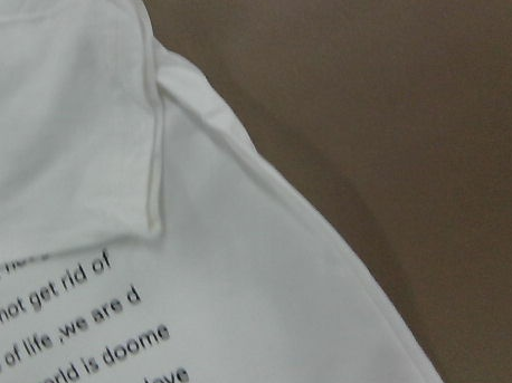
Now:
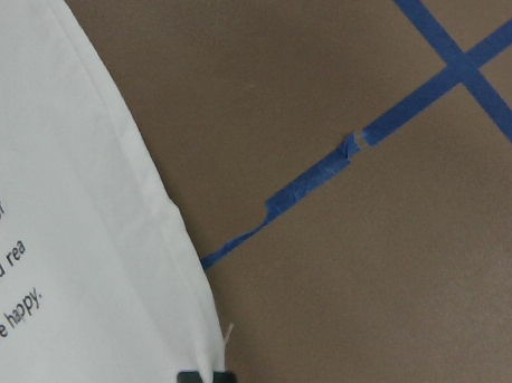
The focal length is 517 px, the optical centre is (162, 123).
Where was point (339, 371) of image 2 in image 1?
out of view
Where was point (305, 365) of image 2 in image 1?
out of view
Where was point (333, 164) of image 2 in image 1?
out of view
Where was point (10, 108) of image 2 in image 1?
out of view
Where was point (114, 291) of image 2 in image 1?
out of view
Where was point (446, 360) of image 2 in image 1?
out of view
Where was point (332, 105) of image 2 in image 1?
out of view
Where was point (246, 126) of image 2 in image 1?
out of view
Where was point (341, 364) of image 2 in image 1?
out of view
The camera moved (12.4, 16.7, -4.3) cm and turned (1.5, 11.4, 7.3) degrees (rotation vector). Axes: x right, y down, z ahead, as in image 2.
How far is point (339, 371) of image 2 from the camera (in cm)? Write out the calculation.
In image 1: out of view, so can't triangulate
Estimated depth ≈ 25.5 cm
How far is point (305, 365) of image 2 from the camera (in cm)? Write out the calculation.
In image 1: out of view, so can't triangulate
Estimated depth ≈ 25.7 cm
